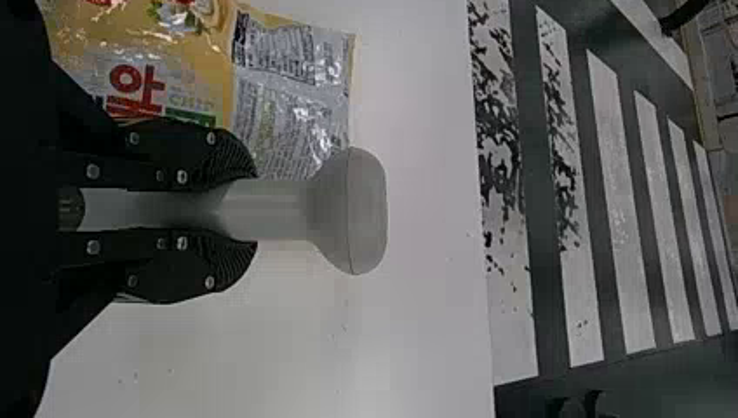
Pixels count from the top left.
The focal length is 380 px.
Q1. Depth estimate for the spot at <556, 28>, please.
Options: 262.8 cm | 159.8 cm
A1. 262.8 cm

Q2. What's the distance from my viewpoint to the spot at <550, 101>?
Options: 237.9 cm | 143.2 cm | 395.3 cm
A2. 237.9 cm

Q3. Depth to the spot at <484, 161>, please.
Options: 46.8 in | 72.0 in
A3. 72.0 in

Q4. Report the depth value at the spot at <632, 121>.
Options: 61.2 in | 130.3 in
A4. 130.3 in

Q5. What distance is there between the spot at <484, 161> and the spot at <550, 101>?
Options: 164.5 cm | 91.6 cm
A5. 91.6 cm

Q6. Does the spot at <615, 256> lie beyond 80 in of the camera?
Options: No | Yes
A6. Yes

